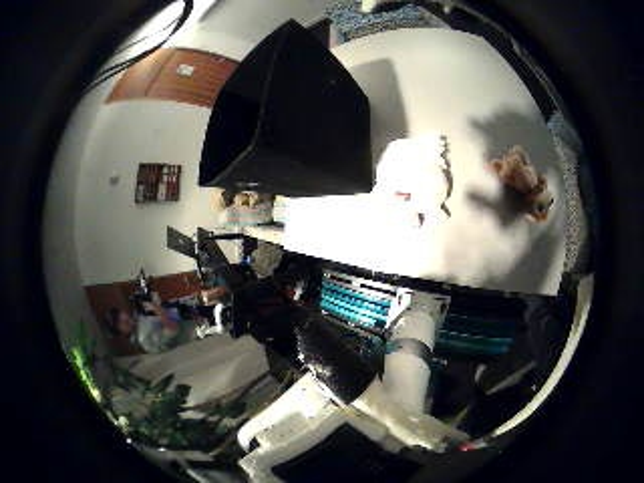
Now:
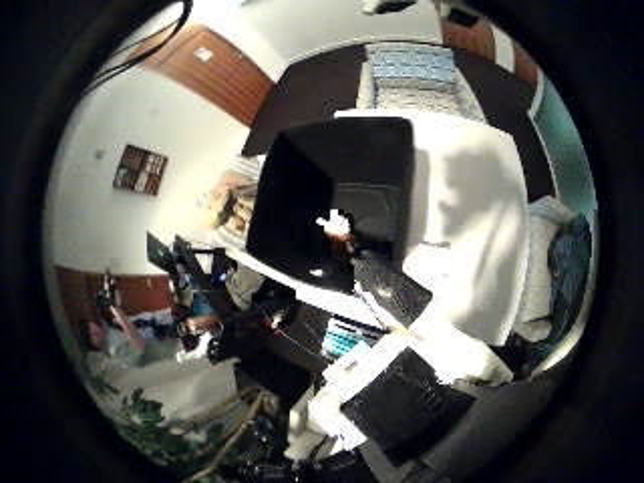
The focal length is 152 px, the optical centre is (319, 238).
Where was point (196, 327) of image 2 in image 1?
[208, 298]
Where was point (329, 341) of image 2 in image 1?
[322, 297]
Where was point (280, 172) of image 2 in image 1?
[228, 118]
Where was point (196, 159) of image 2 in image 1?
hidden
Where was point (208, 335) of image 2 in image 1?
[220, 305]
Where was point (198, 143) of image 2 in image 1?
hidden
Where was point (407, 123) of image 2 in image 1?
[293, 23]
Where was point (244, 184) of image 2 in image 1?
hidden
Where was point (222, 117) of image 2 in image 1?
hidden
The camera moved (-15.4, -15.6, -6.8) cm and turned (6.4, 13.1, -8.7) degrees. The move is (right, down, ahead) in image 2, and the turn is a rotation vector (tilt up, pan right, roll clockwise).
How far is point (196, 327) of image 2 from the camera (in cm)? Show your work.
Match in image 1: (208, 298)
Lens distortion: too large to triangulate
Estimated depth ≈ 52.1 cm
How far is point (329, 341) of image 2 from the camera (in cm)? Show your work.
Match in image 1: (322, 297)
Lens distortion: too large to triangulate
Estimated depth ≈ 51.9 cm
